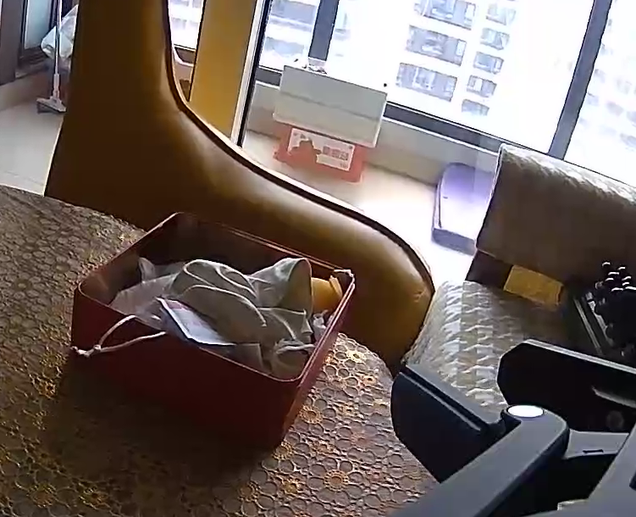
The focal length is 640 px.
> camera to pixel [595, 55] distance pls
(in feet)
around 7.4 feet
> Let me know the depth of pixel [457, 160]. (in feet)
around 8.1 feet
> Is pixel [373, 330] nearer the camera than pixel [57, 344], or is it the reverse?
pixel [57, 344]
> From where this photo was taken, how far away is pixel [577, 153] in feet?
around 8.0 feet
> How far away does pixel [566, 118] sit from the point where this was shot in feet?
around 7.8 feet
